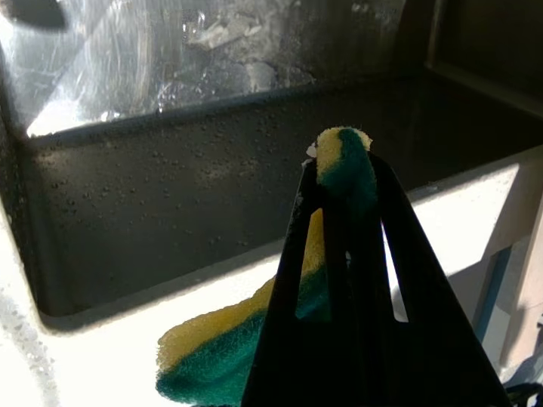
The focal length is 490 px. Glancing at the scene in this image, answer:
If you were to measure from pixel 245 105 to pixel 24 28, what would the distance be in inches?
8.06

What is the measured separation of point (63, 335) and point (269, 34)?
34.5 cm

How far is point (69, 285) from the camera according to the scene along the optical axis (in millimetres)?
292

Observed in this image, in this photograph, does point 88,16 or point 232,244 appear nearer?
point 232,244

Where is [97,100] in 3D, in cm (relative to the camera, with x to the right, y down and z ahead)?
(-14.7, -8.8, 42.5)

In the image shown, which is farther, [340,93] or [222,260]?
[340,93]

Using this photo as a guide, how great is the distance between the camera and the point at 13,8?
37.0cm

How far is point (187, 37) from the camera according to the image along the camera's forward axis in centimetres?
44.6

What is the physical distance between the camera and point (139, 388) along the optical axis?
0.30 metres

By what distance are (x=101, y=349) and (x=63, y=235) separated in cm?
9.0

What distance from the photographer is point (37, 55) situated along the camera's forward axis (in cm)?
38.9

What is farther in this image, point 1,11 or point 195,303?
point 1,11

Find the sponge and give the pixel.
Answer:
[226,351]

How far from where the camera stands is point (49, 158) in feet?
1.33

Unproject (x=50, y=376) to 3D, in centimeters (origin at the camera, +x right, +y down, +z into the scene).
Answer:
(-11.5, 9.1, 26.7)

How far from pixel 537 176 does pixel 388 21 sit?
246mm

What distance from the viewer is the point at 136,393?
0.998ft

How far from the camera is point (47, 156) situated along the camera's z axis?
408mm
